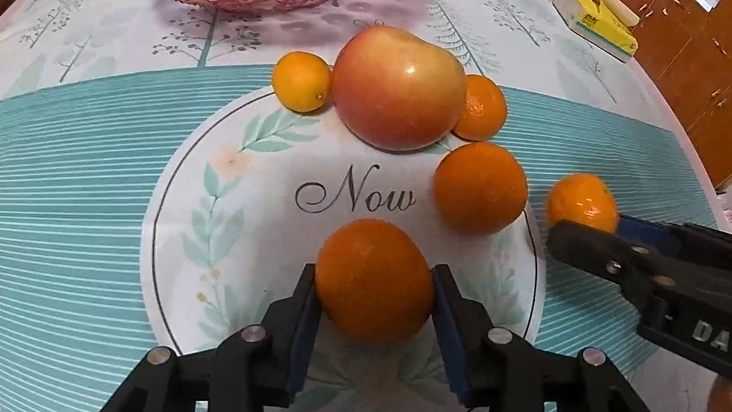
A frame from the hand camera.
Since the small orange at pixel (301, 81) won't move, the tangerine must go to the left in the image to meet it.
In distance from the camera, the mandarin compared with the small orange at pixel (301, 81) is closer.
Going from the apple at pixel (398, 94) to the small orange at pixel (301, 81) in camera left/right, up/down and forward/back terms: 5 centimetres left, 1 centimetre up and 2 centimetres forward.
